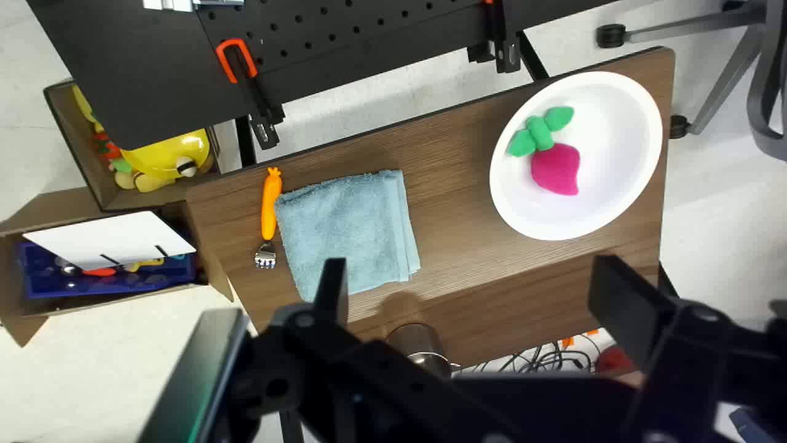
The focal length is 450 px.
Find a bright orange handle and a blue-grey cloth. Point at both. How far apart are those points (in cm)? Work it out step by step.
Bright orange handle: pixel (272, 188), depth ≈ 53.5 cm
Blue-grey cloth: pixel (342, 217), depth ≈ 55.1 cm
Gap in the image plane ≈ 8.9 cm
Depth gap = 55.1 − 53.5 = 1.6 cm
Total distance = √(gap in the image plane² + depth gap²) = √(8.9² + 1.6²) = 9.0 cm
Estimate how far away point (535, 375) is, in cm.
9.9
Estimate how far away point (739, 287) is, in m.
1.817
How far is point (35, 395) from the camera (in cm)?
157.6
